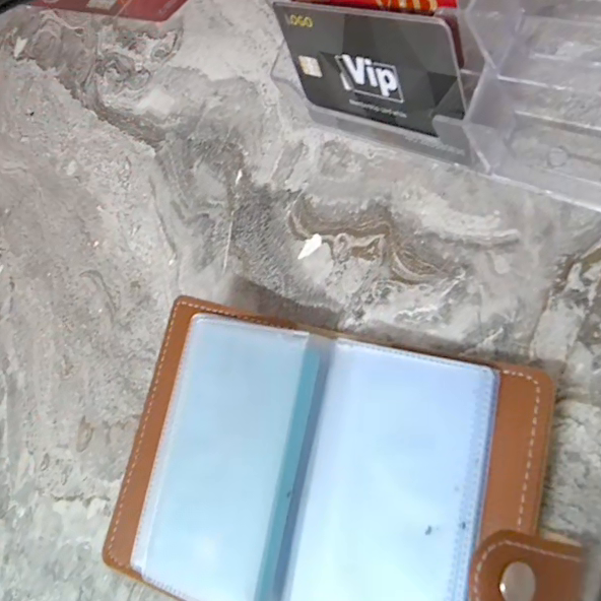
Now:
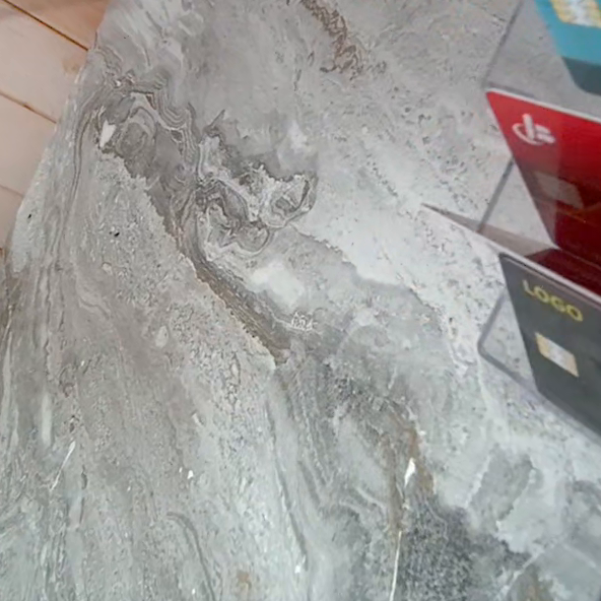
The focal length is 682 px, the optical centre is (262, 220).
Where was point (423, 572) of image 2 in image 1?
[245, 225]
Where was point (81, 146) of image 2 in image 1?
out of view
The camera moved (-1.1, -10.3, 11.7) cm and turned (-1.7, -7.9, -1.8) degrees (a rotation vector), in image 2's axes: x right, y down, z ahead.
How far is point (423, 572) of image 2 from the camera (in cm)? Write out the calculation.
Same point in image 1: (245, 225)
Lens distortion: small, but non-square pixels can throw off triangulation
Estimated depth ≈ 19.8 cm
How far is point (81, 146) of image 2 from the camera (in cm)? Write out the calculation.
Same point in image 1: out of view, so can't triangulate
Estimated depth ≈ 49.0 cm
